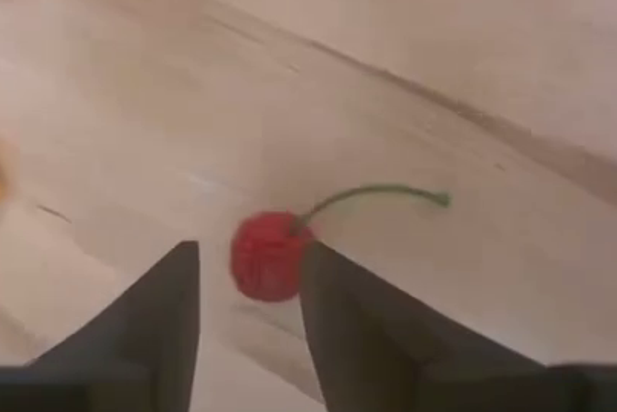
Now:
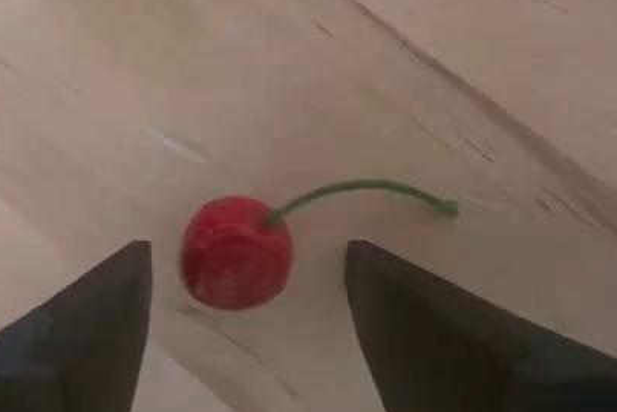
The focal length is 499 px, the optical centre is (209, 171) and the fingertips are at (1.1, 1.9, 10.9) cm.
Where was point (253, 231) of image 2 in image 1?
[284, 236]
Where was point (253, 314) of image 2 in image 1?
[292, 302]
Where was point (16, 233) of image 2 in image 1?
[99, 274]
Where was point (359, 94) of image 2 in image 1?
[343, 115]
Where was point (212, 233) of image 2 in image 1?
[251, 243]
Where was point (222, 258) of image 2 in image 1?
[262, 261]
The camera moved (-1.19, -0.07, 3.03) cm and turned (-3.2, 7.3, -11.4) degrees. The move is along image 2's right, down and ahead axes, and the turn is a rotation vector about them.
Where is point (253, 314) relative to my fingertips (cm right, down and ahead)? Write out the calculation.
Same point in image 1: (292, 302)
Lens distortion: small
Without the rotation = (292, 302) rotated by (3.2, -7.3, 11.4) degrees = (203, 279)
Parallax in x = 203 − 253 = -50 px
Pixels from centre = 203 − 209 = -6 px
Depth = (focal length × move right − pixels from centre × move ahead) ÷ parallax = (499 × (-1.19) − (-6) × 3.03) ÷ (-50) = (-593.81 − (-18.18)) ÷ (-50) = -575.63 ÷ (-50) = 11.5 cm
Right of the camera = (x − centre x) × depth ÷ focal length = (253 − 209) × 11.5 ÷ 499 = 1.0 cm
Down from the camera = (y − centre y) × depth ÷ focal length = (314 − 171) × 11.5 ÷ 499 = 3.3 cm
From the fingertips = (right, down, depth) − fingertips = (1.0, 3.3, 11.5) − (1.1, 1.9, 10.9) = (-0.1, 1.4, 0.6) cm
Would the fingertips close on that exact spot? maybe
